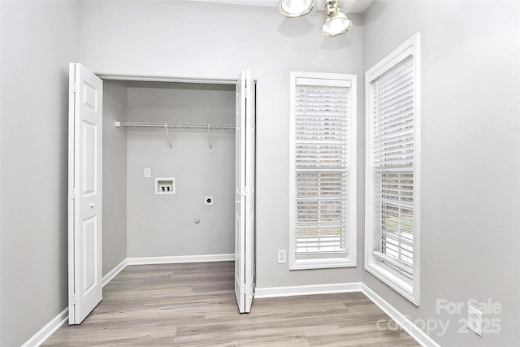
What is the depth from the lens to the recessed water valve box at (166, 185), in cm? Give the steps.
Opposite edges: (154, 186), (175, 186)
Physical span across the line of sight ≈ 28.5 cm
Span in the image = 175 − 154 = 21 px
Focal length ≈ 270 px
Distance from the camera = focal length × physical span ÷ span in the image = 270 × 28.5 ÷ 21 = 366.4 cm
